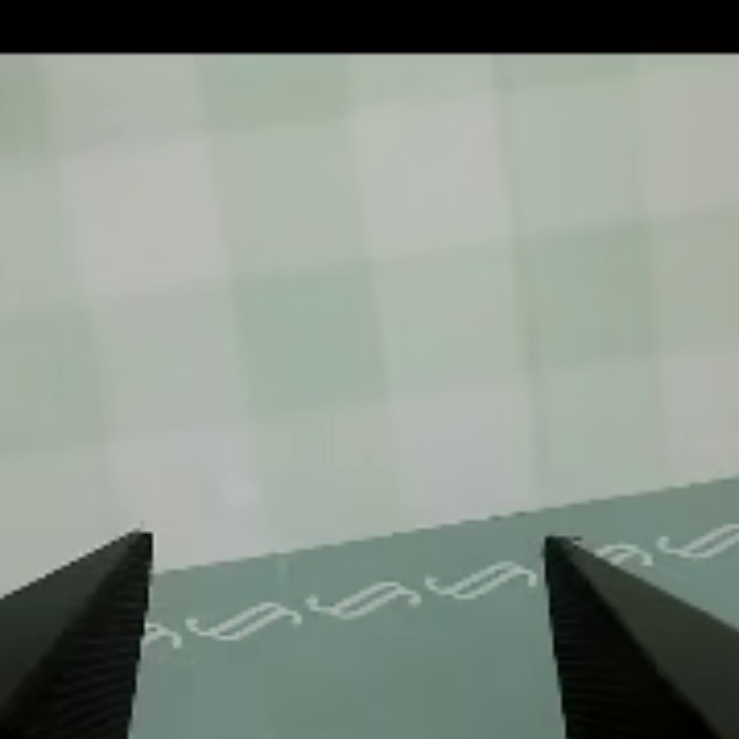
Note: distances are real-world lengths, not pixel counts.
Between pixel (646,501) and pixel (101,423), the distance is 16 centimeters.
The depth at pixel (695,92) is 28 centimeters.
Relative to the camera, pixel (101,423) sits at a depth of 27 centimeters.
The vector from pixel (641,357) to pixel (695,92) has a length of 7 centimeters.
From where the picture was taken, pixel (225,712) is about 29 centimeters away.
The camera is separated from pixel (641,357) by 28 centimeters.
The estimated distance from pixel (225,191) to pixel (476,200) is 7 centimeters.
